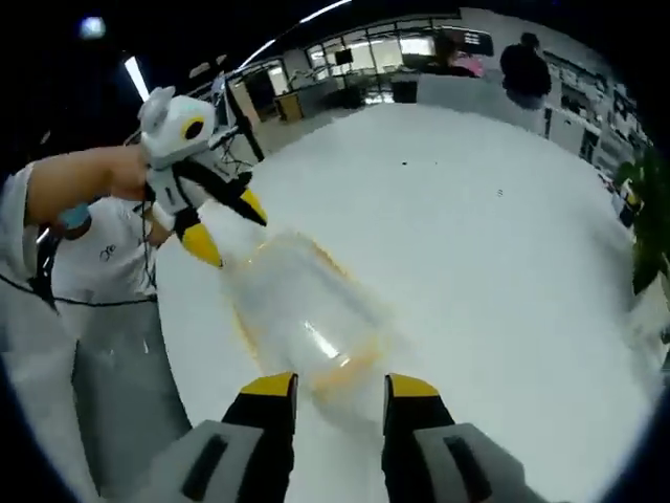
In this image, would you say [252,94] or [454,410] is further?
[252,94]

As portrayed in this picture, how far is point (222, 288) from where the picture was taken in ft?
1.104

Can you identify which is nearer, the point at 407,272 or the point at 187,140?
the point at 187,140

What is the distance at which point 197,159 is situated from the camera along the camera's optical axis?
0.200 m

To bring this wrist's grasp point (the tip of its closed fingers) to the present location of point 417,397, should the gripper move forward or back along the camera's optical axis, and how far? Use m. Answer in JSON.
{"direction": "back", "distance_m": 0.047}

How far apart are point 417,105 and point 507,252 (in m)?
0.908

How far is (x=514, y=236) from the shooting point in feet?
0.814

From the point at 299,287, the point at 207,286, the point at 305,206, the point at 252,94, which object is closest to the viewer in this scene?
the point at 299,287

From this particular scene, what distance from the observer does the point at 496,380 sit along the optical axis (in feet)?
0.513

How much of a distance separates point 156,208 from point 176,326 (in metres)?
0.253

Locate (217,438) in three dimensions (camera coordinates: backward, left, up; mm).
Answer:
(-44, 36, -52)

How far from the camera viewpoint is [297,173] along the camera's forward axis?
52.3 cm

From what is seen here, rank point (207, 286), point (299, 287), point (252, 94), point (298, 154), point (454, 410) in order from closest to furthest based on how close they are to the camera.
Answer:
1. point (454, 410)
2. point (299, 287)
3. point (207, 286)
4. point (298, 154)
5. point (252, 94)

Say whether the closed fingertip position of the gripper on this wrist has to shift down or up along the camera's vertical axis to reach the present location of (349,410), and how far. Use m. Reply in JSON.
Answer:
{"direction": "down", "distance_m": 0.086}

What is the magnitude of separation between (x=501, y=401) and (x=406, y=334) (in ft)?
0.438

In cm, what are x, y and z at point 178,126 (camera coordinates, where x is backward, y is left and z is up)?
(-13.6, 15.0, 13.4)

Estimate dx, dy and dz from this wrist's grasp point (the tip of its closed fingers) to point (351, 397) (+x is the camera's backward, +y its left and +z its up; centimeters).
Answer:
(-6.6, -0.3, -7.5)

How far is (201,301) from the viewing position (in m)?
0.334

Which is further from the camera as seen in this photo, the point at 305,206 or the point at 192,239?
the point at 305,206

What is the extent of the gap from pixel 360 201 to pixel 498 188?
10.82 inches

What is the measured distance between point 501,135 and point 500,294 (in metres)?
0.608

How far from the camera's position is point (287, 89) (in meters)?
4.074

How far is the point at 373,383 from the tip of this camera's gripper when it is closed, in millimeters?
95

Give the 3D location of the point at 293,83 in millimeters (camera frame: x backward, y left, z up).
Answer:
(-3763, 1008, 4325)

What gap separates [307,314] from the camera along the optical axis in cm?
26.6

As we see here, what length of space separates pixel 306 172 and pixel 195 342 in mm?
449

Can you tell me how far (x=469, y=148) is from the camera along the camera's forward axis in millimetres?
426
